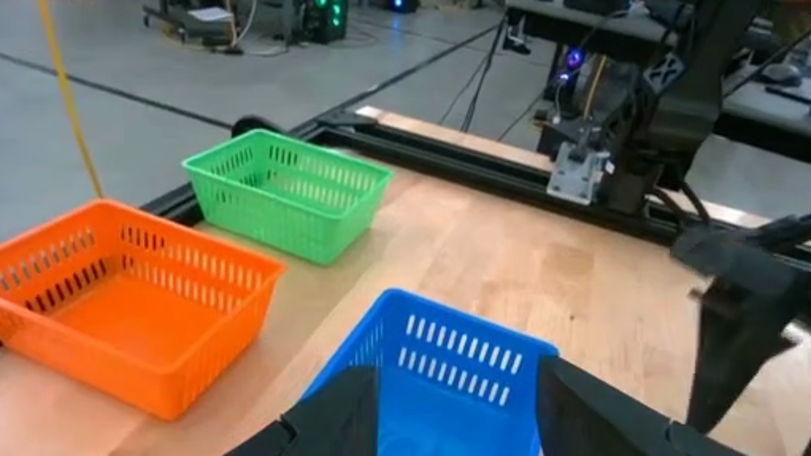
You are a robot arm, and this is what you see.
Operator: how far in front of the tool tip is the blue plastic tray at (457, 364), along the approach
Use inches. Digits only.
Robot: 7.6
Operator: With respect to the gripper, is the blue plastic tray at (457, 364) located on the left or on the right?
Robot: right
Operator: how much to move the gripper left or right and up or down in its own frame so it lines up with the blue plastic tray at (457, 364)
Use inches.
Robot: 0.8 to the right; 4.1 down
